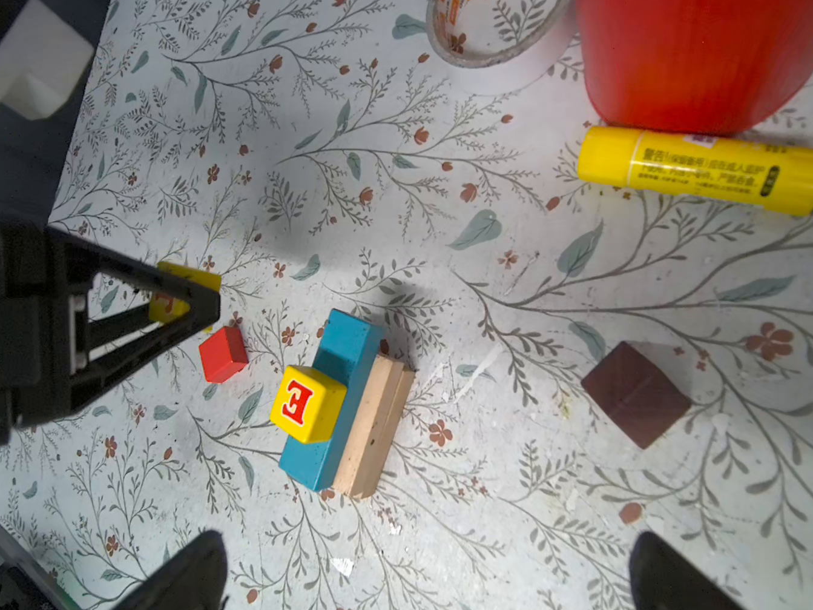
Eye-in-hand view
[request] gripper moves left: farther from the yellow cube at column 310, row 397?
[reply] no
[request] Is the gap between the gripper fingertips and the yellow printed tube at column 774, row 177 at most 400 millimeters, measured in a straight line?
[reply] yes
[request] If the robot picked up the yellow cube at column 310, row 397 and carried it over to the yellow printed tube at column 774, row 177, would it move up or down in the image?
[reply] up
